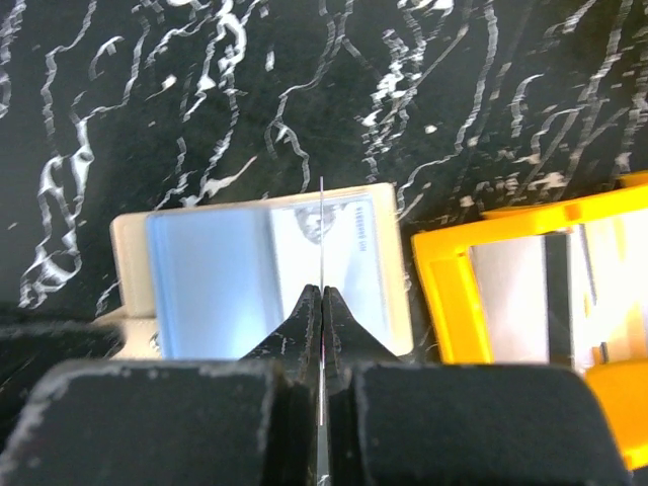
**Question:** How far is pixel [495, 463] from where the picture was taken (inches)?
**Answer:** 1.2

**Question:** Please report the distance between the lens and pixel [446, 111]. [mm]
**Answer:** 236

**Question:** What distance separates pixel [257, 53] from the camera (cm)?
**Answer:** 22.8

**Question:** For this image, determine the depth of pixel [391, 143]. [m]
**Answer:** 0.236

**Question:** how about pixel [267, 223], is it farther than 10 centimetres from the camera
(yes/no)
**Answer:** Yes

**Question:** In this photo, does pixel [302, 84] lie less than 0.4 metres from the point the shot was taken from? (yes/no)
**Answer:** Yes

